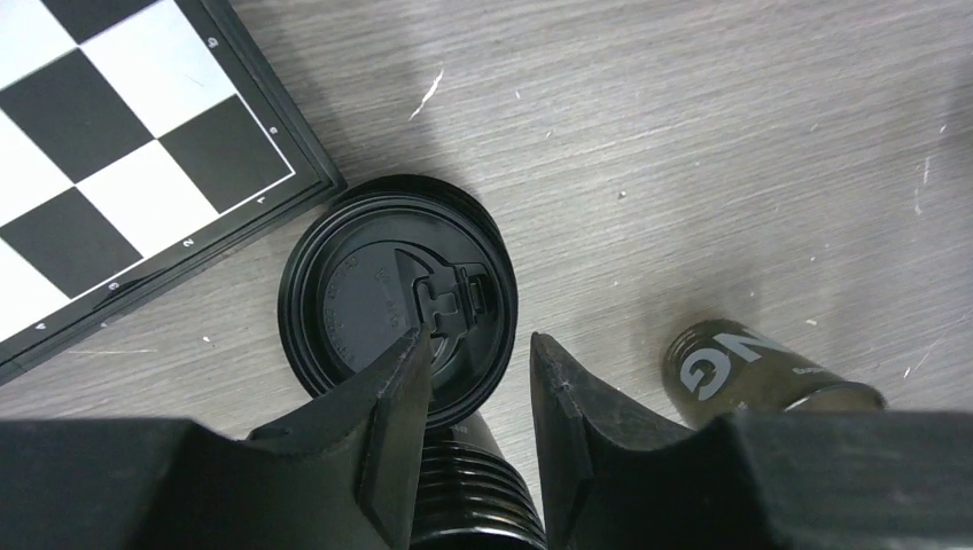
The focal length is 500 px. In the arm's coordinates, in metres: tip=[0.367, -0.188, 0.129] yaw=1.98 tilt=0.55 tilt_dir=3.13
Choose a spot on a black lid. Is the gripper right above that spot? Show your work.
Black lid: at (399, 266)
Where the gripper would land: (449, 279)
Offset right in the image ≈ -0.019 m
Offset up in the image ≈ 0.005 m
Image right, in the arm's axes = (cos(yaw), sin(yaw)) = (cos(1.98), sin(1.98)) = (-0.398, 0.917)
Image up, in the arm's axes = (-sin(yaw), cos(yaw)) = (-0.917, -0.398)
Move = offset right · image right + offset up · image up = -0.019 · (-0.398, 0.917) + 0.005 · (-0.917, -0.398) = (0.003, -0.019) m
New position = tip + move = (0.367, -0.188) + (0.003, -0.019) = (0.370, -0.207) m
Distance to move = √(0.003² + (-0.019)²) = 0.019 m
Lined up (within 0.02 m)? 0.019 < 0.02, so yes
